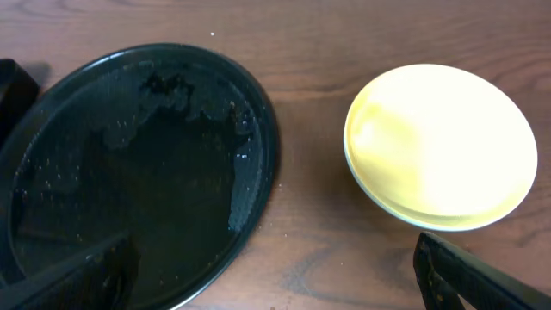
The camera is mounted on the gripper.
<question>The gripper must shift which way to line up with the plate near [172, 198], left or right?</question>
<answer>Left</answer>
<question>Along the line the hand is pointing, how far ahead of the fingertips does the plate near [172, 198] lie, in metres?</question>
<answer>Approximately 0.201 m</answer>
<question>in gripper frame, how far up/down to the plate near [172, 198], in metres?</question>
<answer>Down 0.111 m</answer>
